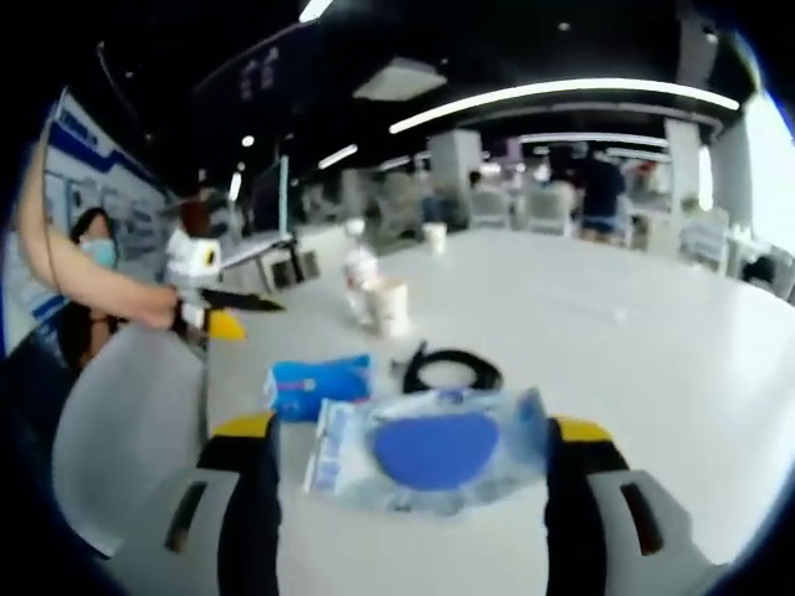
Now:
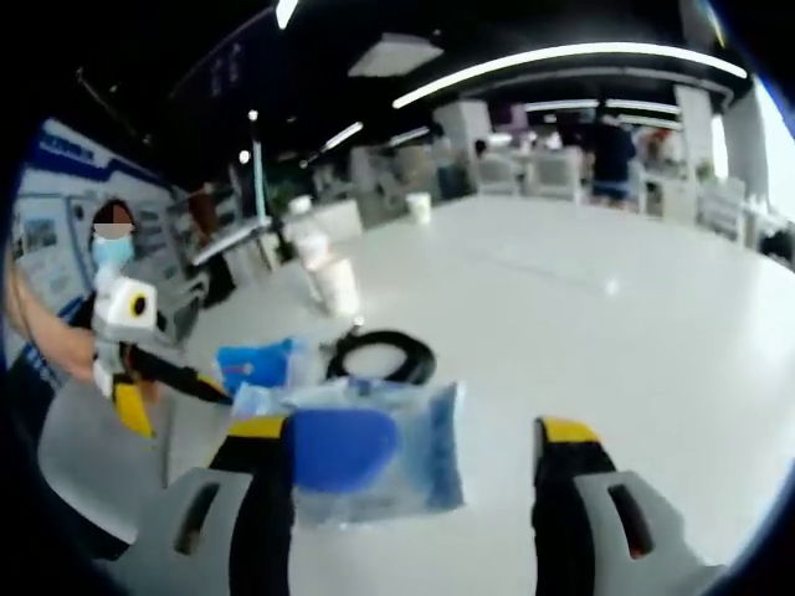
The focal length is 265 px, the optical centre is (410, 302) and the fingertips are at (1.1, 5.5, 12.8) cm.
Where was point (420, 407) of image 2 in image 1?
[510, 409]
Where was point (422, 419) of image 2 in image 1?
[515, 417]
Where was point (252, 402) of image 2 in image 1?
[340, 418]
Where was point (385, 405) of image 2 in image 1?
[480, 409]
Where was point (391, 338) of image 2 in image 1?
[456, 357]
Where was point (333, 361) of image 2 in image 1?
[408, 377]
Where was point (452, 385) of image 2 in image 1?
[533, 390]
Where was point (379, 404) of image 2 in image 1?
[474, 409]
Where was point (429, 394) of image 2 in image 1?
[515, 398]
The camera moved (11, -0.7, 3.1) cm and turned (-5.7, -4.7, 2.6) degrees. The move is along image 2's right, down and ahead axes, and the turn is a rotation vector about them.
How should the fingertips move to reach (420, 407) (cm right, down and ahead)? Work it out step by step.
Match in image 1: (510, 409)
Lens distortion: too large to triangulate
Depth by eye ≈ 19.2 cm
Right of the camera ≈ 0.8 cm
Down from the camera ≈ 8.1 cm
From the fingertips = (right, down, depth) - fingertips = (0.8, 8.1, 19.2) - (1.1, 5.5, 12.8) = (-0.3, 2.6, 6.4) cm
If I closed now, would that point be between the fingertips? no
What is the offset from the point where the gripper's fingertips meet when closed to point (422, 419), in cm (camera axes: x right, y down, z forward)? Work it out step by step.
Match in image 1: (515, 417)
Lens distortion: too large to triangulate
Depth by eye ≈ 18.3 cm
Right of the camera ≈ 0.9 cm
Down from the camera ≈ 8.6 cm
From the fingertips = (right, down, depth) - fingertips = (0.9, 8.6, 18.3) - (1.1, 5.5, 12.8) = (-0.2, 3.1, 5.5) cm
If I closed now, would that point be between the fingertips? no
